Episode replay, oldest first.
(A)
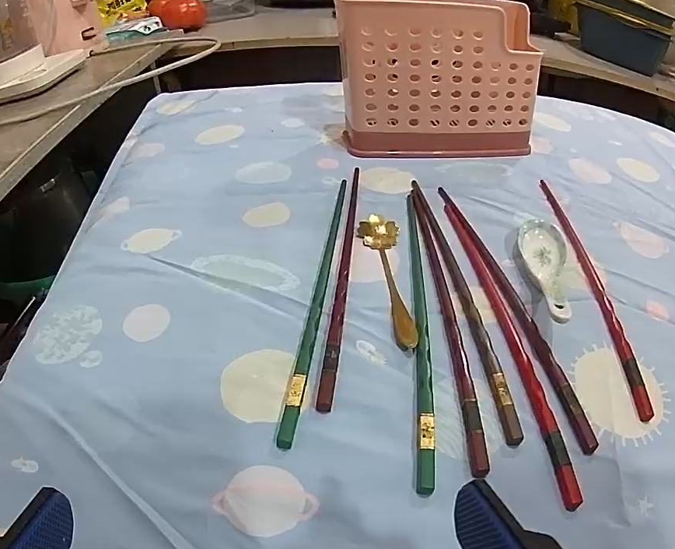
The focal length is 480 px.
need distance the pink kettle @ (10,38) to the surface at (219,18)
48 centimeters
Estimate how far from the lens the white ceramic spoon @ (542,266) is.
31 centimeters
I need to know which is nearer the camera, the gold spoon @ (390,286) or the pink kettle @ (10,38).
the gold spoon
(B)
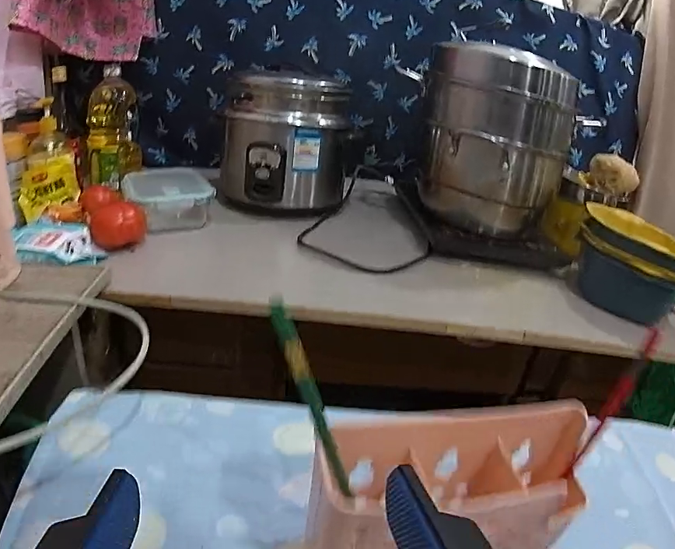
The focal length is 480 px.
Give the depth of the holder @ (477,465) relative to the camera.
30 centimeters
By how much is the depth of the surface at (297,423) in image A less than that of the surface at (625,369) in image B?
59 centimeters
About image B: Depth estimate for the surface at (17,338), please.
41 centimeters
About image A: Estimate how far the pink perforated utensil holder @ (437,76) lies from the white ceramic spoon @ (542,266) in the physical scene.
19 centimeters
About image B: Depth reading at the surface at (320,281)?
67 centimeters
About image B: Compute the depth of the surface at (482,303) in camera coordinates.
69 centimeters
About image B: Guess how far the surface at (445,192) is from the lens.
82 centimeters
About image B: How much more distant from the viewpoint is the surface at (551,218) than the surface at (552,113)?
26 centimeters
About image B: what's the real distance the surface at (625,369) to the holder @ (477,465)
71 centimeters
